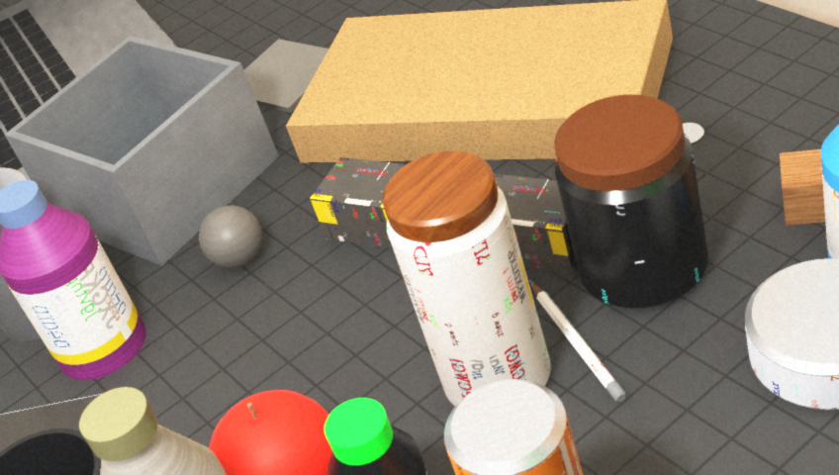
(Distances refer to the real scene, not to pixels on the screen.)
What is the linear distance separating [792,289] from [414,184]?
214mm

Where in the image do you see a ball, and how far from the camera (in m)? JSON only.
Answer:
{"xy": [231, 237], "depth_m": 0.865}

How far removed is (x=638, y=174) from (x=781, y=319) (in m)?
0.107

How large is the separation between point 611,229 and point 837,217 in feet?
0.398

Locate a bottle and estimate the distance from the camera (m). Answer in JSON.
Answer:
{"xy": [66, 285], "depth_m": 0.798}

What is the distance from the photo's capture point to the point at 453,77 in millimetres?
936

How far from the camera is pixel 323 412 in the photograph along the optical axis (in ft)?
2.307

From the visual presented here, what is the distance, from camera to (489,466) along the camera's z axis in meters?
0.538

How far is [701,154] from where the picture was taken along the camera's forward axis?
859 millimetres

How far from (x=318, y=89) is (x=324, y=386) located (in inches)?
10.64

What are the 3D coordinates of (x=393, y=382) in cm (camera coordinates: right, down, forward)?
(-1.6, 8.6, 77.6)

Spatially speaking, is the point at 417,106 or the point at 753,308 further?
the point at 417,106

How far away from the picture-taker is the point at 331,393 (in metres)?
0.782

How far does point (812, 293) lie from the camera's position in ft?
2.286

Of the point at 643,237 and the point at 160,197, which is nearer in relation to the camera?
the point at 643,237

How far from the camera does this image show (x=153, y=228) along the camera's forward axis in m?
0.903

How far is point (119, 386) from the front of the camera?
2.738 feet

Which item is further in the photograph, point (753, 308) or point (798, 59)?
point (798, 59)

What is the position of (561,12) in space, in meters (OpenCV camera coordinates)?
(0.105, -0.166, 0.964)
